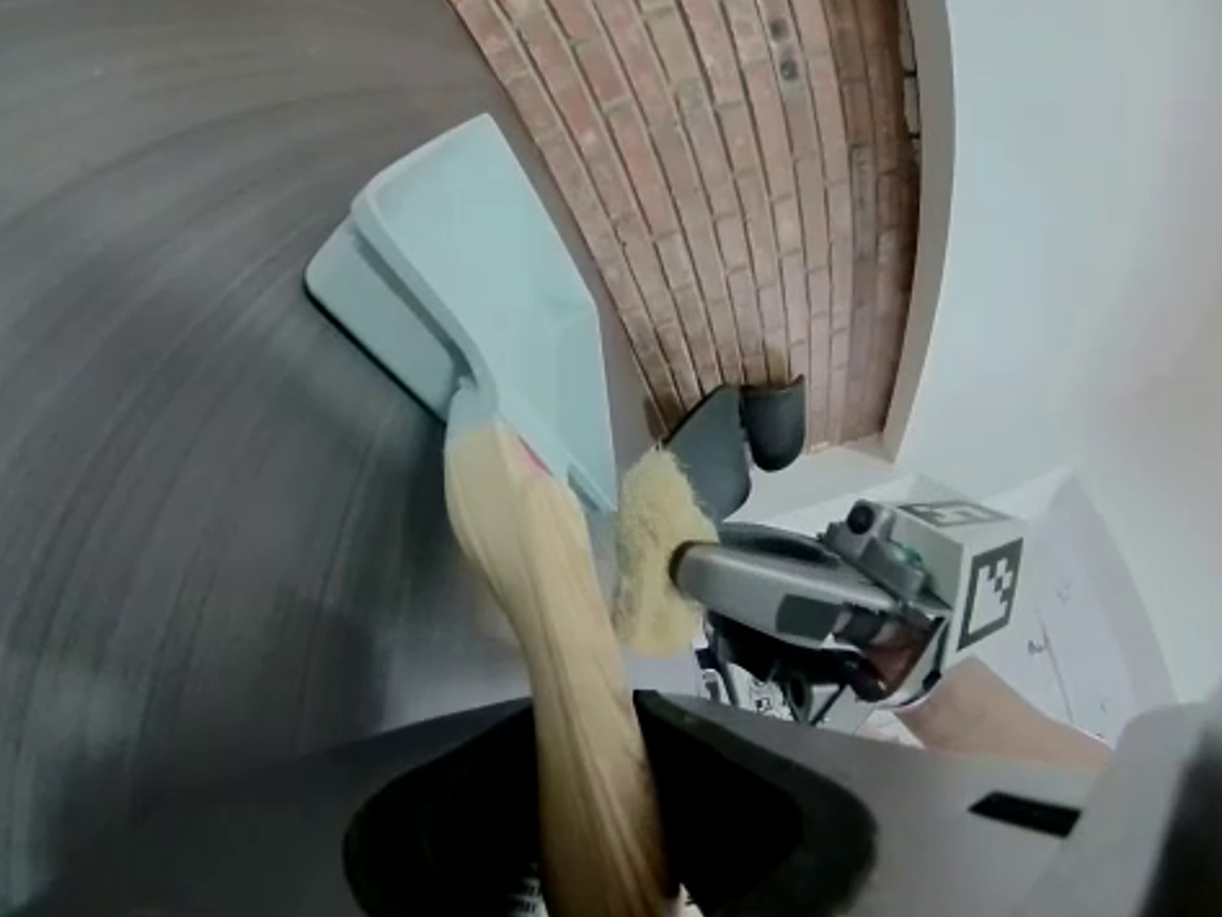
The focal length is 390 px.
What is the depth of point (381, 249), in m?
0.091
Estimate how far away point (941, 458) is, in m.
1.010
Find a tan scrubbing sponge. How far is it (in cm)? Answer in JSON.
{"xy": [660, 515], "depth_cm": 16.4}
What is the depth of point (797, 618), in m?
0.154
